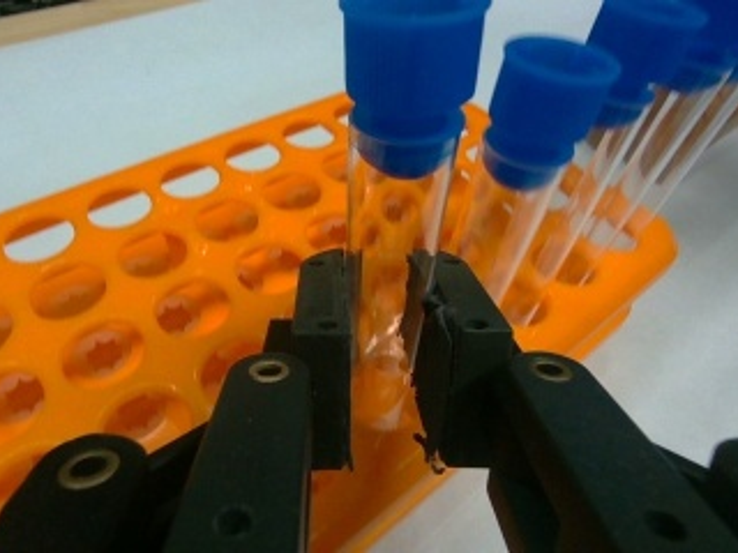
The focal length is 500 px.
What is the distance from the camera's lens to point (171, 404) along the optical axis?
105 millimetres

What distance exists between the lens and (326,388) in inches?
3.05

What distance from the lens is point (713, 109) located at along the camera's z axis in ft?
0.39

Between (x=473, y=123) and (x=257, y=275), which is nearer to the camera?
(x=257, y=275)

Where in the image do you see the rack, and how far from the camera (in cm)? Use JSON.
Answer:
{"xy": [17, 346], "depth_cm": 10.7}

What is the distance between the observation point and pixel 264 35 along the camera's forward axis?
32.7cm

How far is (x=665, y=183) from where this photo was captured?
0.13m

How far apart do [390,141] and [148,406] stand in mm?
81

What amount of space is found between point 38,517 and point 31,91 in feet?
0.95

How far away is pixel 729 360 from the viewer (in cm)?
18.9

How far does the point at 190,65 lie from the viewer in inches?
11.52

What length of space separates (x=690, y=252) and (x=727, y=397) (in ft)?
0.24

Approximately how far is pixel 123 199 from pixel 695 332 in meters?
0.21

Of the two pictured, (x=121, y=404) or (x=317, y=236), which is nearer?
(x=121, y=404)

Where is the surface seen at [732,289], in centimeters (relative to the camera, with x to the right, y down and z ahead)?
(14.7, 0.5, 21.4)

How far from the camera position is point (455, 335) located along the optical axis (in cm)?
7.6

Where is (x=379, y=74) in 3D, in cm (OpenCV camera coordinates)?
(0.1, -2.2, 5.5)

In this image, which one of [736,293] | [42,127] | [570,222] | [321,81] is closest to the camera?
[570,222]
